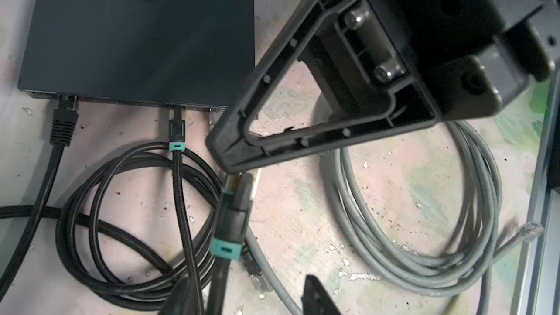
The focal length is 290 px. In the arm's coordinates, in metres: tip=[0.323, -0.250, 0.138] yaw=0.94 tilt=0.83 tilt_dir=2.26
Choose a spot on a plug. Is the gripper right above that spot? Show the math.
Plug: at (236, 210)
Spot straight below the gripper: (195, 252)
Offset right in the picture ≈ -0.002 m
Offset up in the picture ≈ 0.022 m
Picture right, in the arm's axes = (cos(yaw), sin(yaw)) = (cos(0.94), sin(0.94)) = (0.590, 0.808)
Picture up, in the arm's axes = (-sin(yaw), cos(yaw)) = (-0.808, 0.590)
Move = offset right · picture right + offset up · picture up = -0.002 · (0.590, 0.808) + 0.022 · (-0.808, 0.590) = (-0.019, 0.011) m
Goal = tip + move = (0.323, -0.250) + (-0.019, 0.011) = (0.304, -0.239) m
Distance to move = √((-0.019)² + 0.011²) = 0.022 m
Lined up (within 0.02 m)? 0.022 ≥ 0.02, so no
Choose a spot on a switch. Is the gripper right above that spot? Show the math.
Switch: at (137, 38)
Spot straight below the gripper: (195, 252)
Offset right in the picture ≈ -0.054 m
Offset up in the picture ≈ 0.140 m
Picture right, in the arm's axes = (cos(yaw), sin(yaw)) = (cos(0.94), sin(0.94)) = (0.590, 0.808)
Picture up, in the arm's axes = (-sin(yaw), cos(yaw)) = (-0.808, 0.590)
Move = offset right · picture right + offset up · picture up = -0.054 · (0.590, 0.808) + 0.140 · (-0.808, 0.590) = (-0.145, 0.039) m
Goal = tip + move = (0.323, -0.250) + (-0.145, 0.039) = (0.178, -0.211) m
Distance to move = √((-0.145)² + 0.039²) = 0.150 m
Lined up (within 0.02 m)? 0.150 ≥ 0.02, so no
